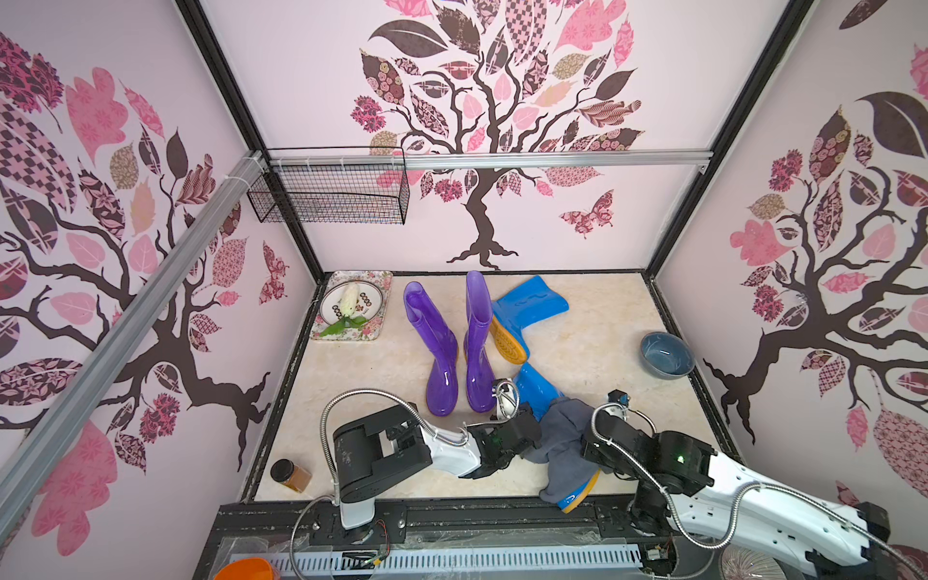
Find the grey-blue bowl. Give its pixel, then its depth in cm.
(664, 355), 100.8 cm
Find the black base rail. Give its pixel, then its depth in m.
(515, 526), 0.761 m
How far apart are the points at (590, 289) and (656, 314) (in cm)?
21.6
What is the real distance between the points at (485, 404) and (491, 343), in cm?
21.8
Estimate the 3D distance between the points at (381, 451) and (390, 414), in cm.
5.0
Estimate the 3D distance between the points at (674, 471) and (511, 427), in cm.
26.6
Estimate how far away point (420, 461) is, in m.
0.46
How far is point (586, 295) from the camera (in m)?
1.18
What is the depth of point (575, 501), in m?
0.71
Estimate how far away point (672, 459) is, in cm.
51.9
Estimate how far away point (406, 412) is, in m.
0.48
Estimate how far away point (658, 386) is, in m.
0.96
